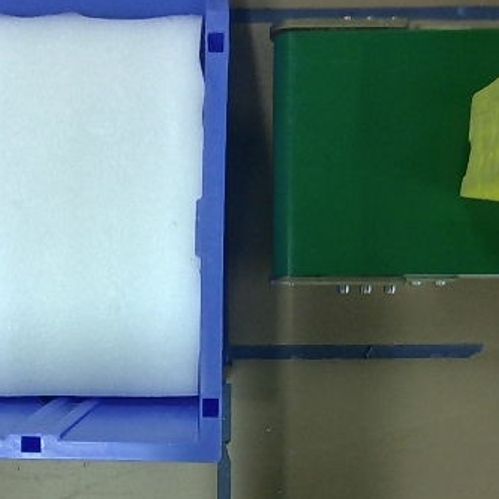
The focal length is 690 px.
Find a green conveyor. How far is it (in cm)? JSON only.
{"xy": [372, 104], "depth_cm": 41.6}
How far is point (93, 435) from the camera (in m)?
0.376
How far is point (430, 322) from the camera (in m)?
0.487
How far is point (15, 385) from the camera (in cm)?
46.6
